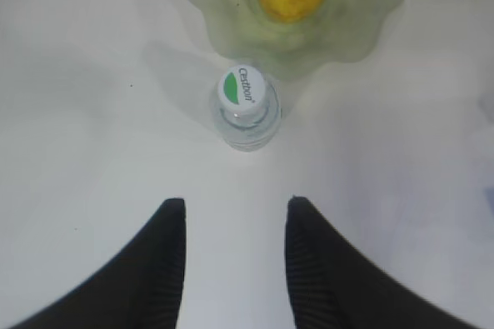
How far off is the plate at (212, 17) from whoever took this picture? 42.9cm
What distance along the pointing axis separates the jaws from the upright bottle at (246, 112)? 14.5cm
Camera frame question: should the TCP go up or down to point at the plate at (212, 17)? up
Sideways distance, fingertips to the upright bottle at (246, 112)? 0.9cm right
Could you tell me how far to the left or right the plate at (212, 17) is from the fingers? 2.1cm left
